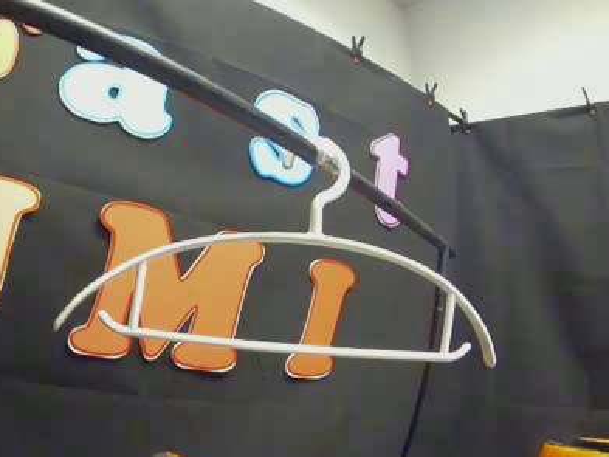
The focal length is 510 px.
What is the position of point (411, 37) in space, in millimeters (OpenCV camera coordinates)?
(764, -1199, 2747)

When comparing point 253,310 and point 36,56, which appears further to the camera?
point 253,310

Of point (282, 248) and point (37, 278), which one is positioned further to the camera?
point (282, 248)

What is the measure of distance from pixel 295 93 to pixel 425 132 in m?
0.53

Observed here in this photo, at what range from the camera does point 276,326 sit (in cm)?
94.8

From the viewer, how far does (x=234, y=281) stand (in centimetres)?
90.2

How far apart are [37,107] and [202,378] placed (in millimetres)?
620

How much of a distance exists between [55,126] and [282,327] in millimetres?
599

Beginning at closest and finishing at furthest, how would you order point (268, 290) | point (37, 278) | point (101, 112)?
point (37, 278)
point (101, 112)
point (268, 290)

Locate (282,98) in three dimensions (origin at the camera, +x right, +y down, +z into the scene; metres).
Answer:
(-0.030, -0.317, 1.078)

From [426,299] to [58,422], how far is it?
90.1 centimetres

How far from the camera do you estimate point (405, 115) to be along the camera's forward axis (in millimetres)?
1430

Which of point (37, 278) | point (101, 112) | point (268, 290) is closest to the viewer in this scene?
point (37, 278)

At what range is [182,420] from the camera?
2.682 feet

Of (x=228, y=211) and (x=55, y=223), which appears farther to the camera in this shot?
(x=228, y=211)

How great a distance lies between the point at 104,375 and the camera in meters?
0.74

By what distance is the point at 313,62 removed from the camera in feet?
4.00

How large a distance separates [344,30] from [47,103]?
72.16 inches

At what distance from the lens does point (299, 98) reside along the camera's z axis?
1.14m

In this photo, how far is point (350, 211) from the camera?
1.09 m

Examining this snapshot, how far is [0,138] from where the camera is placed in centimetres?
68.1

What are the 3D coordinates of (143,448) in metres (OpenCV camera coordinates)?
(-0.246, 0.443, 0.771)

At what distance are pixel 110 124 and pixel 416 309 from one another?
83.9cm
